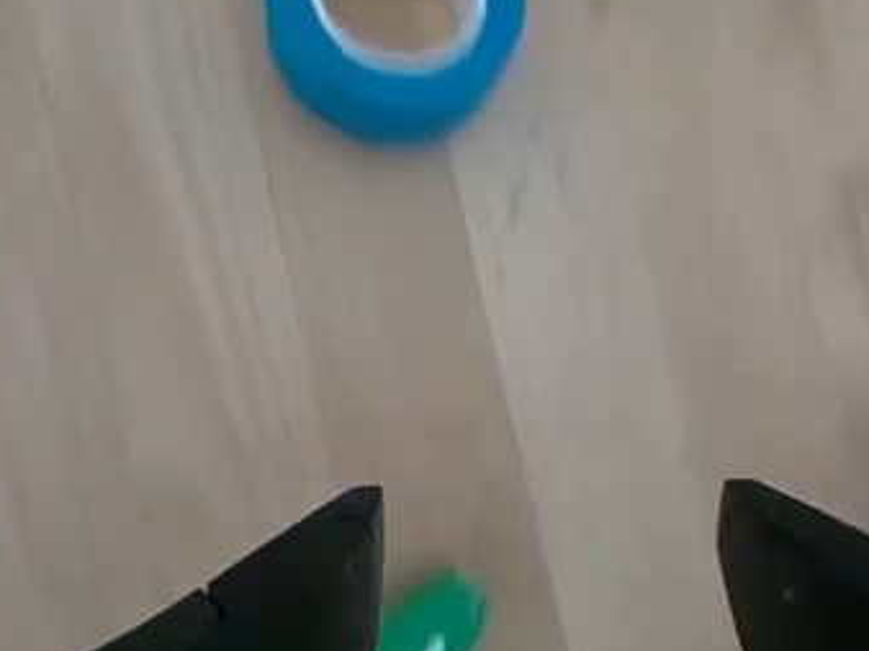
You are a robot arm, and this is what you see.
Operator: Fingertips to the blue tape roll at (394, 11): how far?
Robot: about 6.3 inches
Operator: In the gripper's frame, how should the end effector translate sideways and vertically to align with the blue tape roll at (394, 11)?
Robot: 1.2 inches to the left / 2.7 inches up
